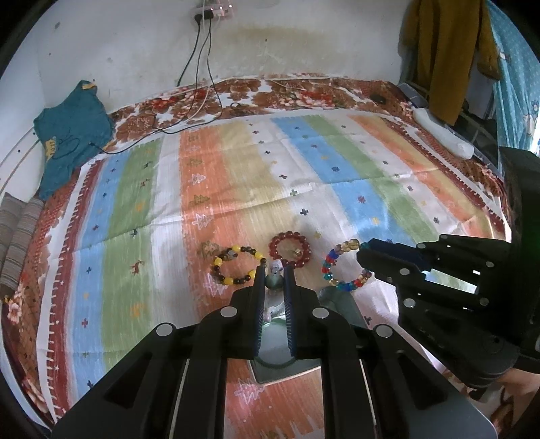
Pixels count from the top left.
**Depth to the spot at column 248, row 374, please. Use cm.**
Approximately 21.5 cm.

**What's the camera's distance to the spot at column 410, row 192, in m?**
Approximately 0.465 m.

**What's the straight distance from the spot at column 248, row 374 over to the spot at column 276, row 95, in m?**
Approximately 0.940 m.

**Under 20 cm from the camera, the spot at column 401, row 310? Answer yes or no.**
Yes.

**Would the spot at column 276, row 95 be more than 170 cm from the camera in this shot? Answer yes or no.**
No.

